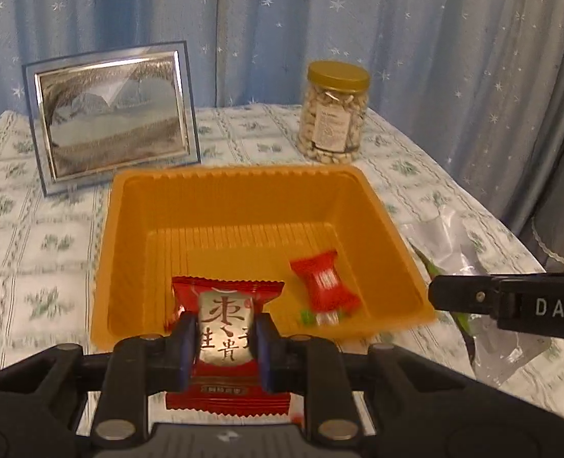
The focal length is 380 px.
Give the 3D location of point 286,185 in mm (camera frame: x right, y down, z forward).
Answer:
(6, -47, 416)

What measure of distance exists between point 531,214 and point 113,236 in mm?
1482

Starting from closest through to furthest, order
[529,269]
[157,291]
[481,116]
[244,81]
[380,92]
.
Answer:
[157,291] → [529,269] → [244,81] → [380,92] → [481,116]

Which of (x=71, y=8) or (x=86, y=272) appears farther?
(x=71, y=8)

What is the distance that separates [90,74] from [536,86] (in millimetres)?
1278

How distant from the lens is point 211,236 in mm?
411

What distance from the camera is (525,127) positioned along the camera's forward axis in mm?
1082

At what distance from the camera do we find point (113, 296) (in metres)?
0.266

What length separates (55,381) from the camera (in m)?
0.067

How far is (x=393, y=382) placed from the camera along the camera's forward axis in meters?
0.078

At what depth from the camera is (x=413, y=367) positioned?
0.285ft

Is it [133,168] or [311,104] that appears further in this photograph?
[311,104]

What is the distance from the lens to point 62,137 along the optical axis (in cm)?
40.2

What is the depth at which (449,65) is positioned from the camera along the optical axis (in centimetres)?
85.3

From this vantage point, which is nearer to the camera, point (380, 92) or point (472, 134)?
point (380, 92)

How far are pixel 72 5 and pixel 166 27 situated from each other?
0.603 ft

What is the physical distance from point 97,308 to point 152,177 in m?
0.168

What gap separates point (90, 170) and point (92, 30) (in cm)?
34.9

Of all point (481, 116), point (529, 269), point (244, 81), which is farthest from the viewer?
point (481, 116)

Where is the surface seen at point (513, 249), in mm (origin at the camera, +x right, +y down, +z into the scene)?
(334, 29, 473)

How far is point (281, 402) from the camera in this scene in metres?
0.136

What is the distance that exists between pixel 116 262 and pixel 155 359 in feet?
0.741

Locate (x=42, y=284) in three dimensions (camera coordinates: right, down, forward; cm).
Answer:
(-23.6, 5.6, 32.3)
